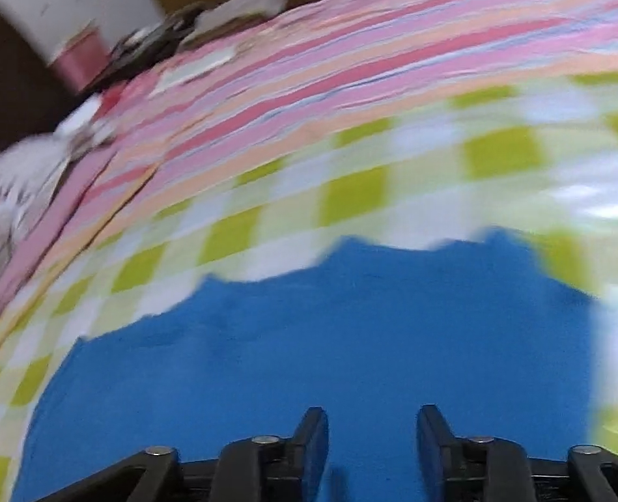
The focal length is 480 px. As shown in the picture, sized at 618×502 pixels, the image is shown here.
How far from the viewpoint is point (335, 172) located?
0.40 metres

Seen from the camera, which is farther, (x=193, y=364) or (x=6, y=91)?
(x=6, y=91)

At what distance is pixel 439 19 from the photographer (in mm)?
604

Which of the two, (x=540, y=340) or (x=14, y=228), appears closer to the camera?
(x=540, y=340)

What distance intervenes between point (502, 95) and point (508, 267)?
214mm

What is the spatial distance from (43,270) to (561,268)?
2.181 ft

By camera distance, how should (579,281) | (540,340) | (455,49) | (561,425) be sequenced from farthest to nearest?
(455,49)
(579,281)
(540,340)
(561,425)

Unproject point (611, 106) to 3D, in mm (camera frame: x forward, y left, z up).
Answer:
(310, -226, 118)

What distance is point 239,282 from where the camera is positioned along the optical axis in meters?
0.34

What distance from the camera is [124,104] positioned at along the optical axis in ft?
3.64

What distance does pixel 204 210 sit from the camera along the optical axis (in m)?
0.48

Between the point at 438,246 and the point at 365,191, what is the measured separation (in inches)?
4.30

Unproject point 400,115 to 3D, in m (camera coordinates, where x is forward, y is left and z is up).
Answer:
(0.429, -0.081, 0.125)

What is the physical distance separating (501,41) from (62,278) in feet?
1.95

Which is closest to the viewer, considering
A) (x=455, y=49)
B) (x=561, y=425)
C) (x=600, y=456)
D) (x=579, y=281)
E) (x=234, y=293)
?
(x=600, y=456)

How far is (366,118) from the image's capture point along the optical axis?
0.46 metres

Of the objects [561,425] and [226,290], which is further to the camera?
[226,290]

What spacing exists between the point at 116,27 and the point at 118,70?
0.69m

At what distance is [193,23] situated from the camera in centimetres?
149.4

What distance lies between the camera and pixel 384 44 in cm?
61.3

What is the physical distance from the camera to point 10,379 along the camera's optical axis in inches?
17.34

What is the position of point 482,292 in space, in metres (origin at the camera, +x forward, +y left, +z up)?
(0.230, -0.086, -0.020)

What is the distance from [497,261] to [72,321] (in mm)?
402
